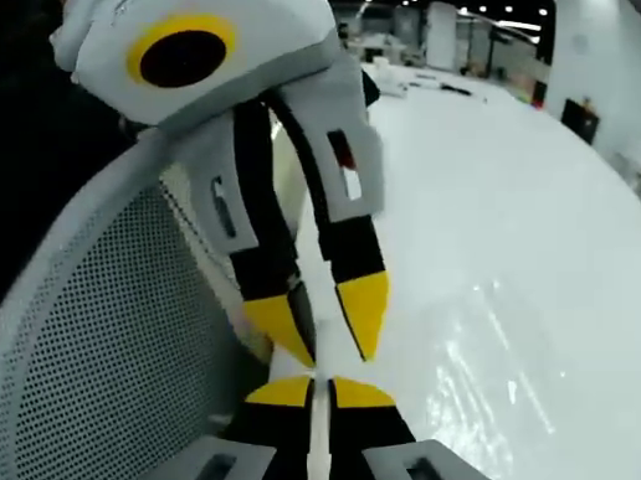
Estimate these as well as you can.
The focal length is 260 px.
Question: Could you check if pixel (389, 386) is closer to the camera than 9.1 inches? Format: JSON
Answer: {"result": true}

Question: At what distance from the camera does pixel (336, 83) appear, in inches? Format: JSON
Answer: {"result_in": 3.3}

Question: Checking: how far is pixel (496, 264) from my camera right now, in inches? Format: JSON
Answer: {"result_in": 9.7}

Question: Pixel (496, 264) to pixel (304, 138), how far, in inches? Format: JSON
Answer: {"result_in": 10.2}

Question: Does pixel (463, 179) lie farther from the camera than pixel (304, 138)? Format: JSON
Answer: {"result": true}

